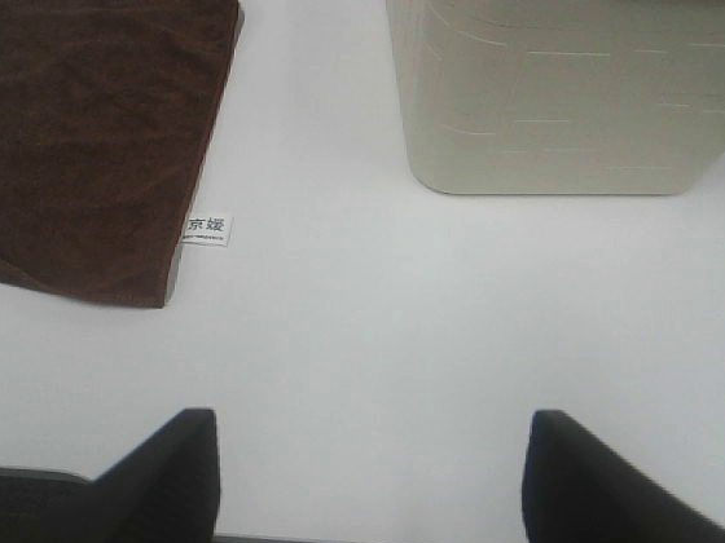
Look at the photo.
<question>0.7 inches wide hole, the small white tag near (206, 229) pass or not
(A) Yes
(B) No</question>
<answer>B</answer>
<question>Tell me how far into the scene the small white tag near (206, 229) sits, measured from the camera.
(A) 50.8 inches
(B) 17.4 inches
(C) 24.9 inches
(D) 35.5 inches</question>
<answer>B</answer>
